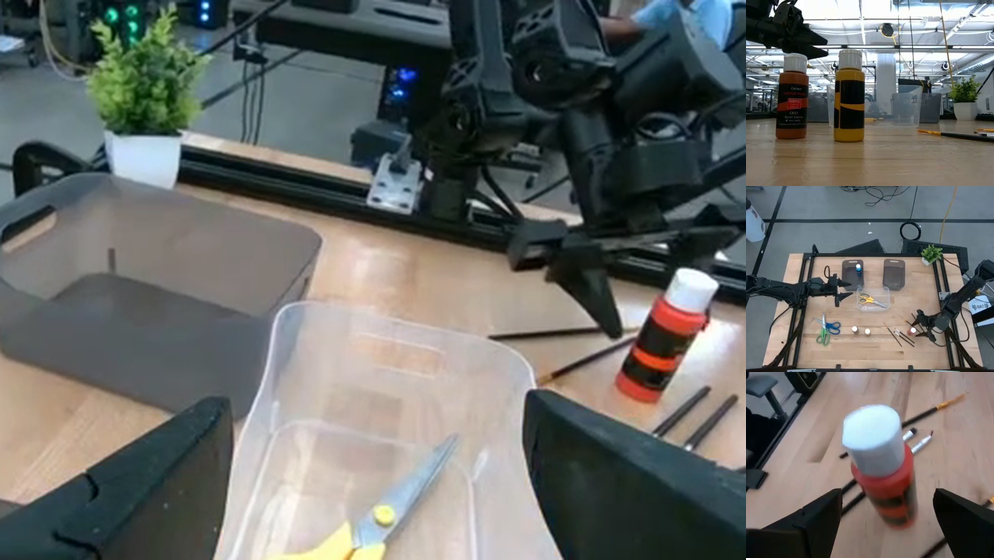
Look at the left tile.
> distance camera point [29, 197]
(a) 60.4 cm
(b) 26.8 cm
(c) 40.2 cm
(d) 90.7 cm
(c) 40.2 cm
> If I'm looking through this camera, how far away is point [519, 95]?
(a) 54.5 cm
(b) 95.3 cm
(a) 54.5 cm
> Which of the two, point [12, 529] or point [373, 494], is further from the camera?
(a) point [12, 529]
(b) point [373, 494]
(b) point [373, 494]
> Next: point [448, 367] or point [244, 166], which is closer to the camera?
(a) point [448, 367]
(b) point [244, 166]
(a) point [448, 367]
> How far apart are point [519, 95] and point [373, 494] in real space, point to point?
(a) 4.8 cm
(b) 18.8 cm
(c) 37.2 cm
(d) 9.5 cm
(c) 37.2 cm
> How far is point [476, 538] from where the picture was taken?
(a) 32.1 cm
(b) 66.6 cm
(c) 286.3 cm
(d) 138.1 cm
(a) 32.1 cm
